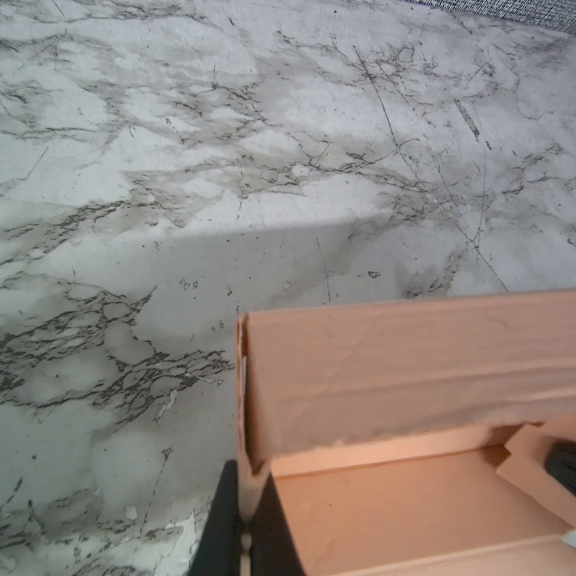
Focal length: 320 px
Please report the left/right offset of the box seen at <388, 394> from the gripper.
Best guess: 3.5cm right.

